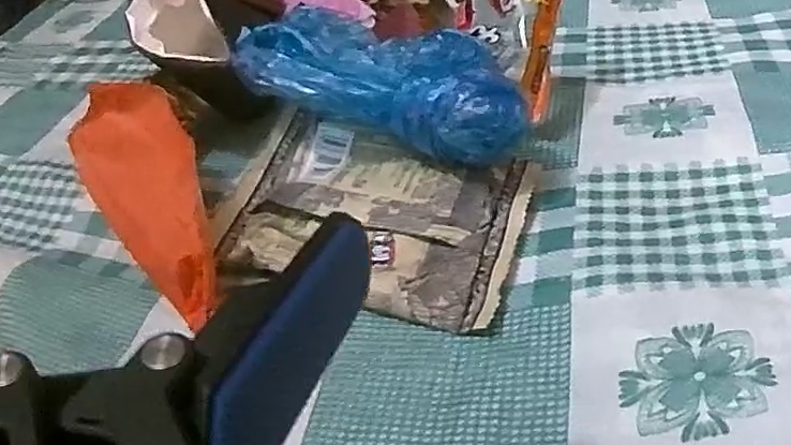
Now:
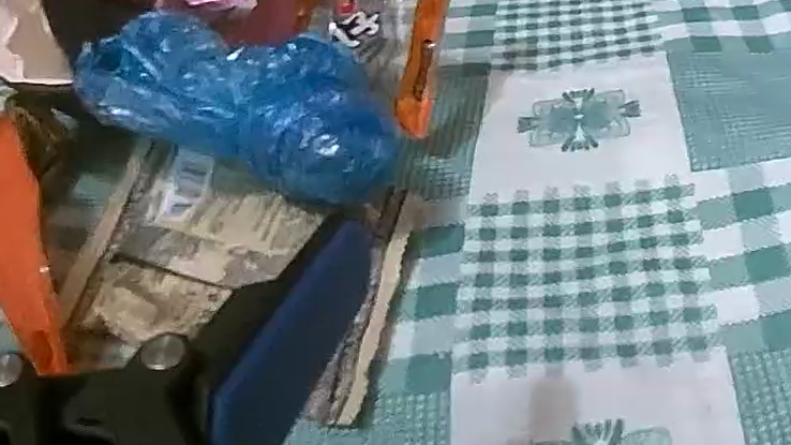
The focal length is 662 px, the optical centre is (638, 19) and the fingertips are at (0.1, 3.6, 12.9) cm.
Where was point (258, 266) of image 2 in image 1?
[400, 211]
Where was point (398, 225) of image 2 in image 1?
[521, 186]
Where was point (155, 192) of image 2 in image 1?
[297, 158]
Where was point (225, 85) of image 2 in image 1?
[377, 67]
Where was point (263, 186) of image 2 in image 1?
[402, 153]
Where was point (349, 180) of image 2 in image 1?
[493, 137]
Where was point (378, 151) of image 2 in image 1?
[518, 114]
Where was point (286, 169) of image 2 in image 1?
[438, 127]
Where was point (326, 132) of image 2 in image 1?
[479, 95]
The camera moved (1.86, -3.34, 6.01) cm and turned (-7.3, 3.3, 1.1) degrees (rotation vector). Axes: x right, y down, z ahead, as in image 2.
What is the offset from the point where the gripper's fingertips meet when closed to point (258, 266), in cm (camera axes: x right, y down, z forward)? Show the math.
Same point in image 1: (400, 211)
Lens distortion: too large to triangulate
Estimated depth ~ 17.5 cm
Right of the camera ~ -12.1 cm
Down from the camera ~ 7.9 cm
Offset = (right, down, depth) - fingertips = (-12.1, 7.9, 17.5) - (0.1, 3.6, 12.9) = (-12.2, 4.3, 4.6) cm
Would closing now pinch that exact spot? no
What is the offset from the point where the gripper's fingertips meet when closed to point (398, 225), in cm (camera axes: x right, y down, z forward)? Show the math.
Same point in image 1: (521, 186)
Lens distortion: too large to triangulate
Estimated depth ~ 20.1 cm
Right of the camera ~ -7.9 cm
Down from the camera ~ 6.8 cm
Offset = (right, down, depth) - fingertips = (-7.9, 6.8, 20.1) - (0.1, 3.6, 12.9) = (-8.0, 3.2, 7.2) cm
Would closing now pinch that exact spot? no
